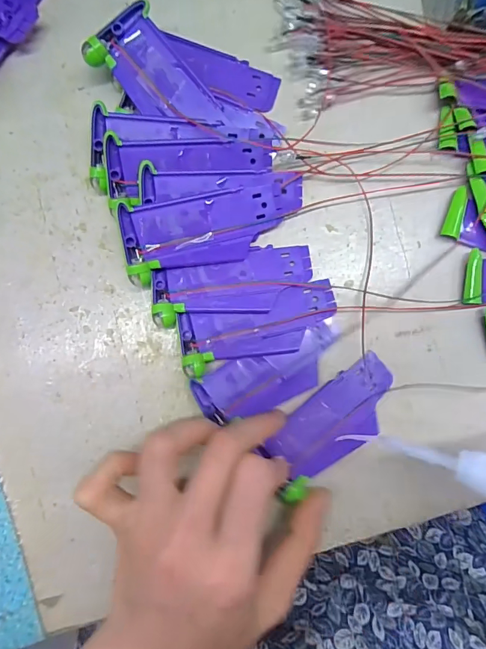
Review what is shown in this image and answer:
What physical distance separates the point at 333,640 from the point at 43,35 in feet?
1.355

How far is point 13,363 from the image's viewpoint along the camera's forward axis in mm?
224

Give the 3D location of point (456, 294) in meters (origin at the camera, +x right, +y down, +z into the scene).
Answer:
(0.125, -0.018, 0.235)

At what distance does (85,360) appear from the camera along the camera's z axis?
0.743 ft

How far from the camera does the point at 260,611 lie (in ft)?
0.603

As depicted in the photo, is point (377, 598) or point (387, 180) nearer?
point (387, 180)

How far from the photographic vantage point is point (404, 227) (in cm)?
23.9

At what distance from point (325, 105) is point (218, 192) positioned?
3.36 inches

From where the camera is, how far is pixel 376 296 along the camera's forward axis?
0.769 feet

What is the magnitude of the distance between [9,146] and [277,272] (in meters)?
0.170

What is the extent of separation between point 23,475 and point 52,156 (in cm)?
18.0

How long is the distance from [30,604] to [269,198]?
0.255m

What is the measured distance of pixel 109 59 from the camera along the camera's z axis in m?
0.217

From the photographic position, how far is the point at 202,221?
219 mm

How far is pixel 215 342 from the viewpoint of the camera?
22.1 cm

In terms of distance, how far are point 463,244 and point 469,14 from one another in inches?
4.73

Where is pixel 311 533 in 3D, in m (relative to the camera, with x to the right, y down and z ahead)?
(0.035, 0.107, 0.205)

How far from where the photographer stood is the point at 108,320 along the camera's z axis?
0.228 meters

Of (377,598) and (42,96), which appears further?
(377,598)

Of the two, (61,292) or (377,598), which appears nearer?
(61,292)

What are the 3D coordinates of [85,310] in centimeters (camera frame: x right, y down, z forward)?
(-9.0, -0.8, 22.8)
